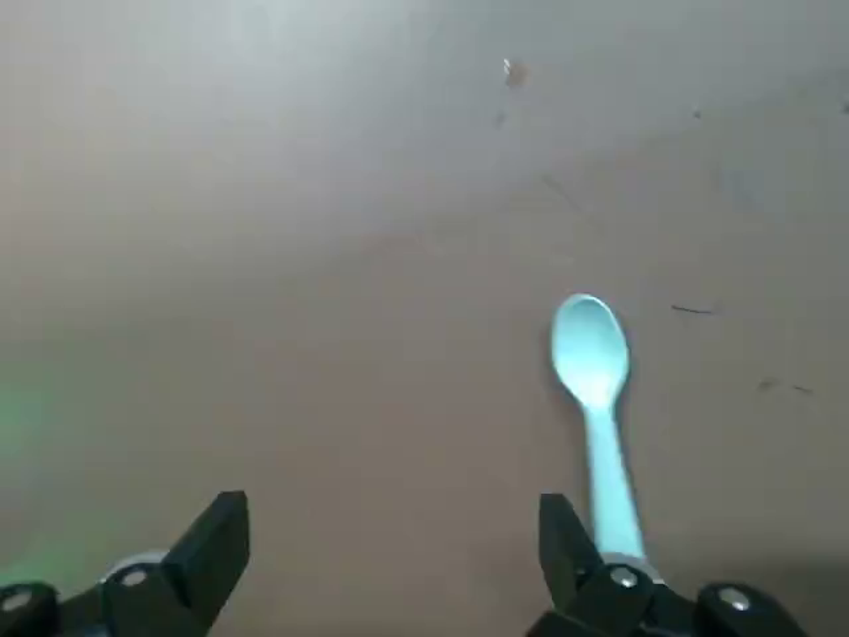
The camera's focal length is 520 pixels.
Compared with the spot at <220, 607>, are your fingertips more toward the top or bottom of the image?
top
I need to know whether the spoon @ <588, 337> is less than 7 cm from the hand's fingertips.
no
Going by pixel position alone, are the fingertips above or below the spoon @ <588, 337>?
below
